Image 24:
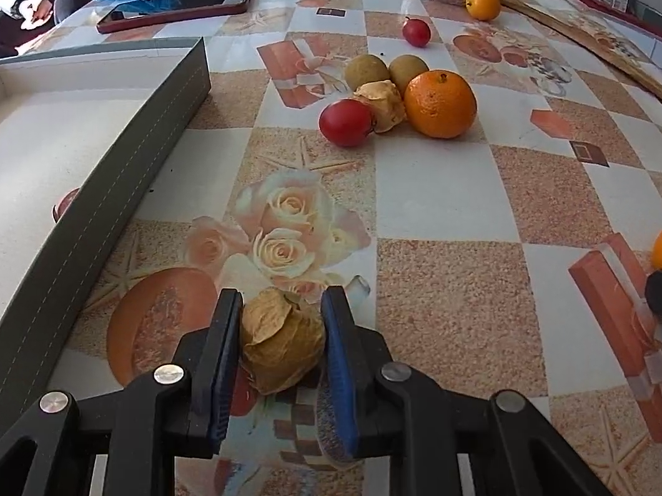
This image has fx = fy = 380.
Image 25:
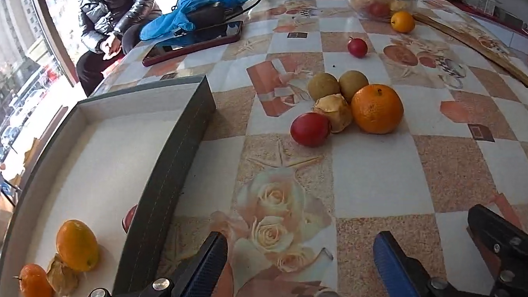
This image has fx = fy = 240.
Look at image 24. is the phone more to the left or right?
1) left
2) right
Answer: 1
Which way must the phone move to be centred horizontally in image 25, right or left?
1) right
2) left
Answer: 1
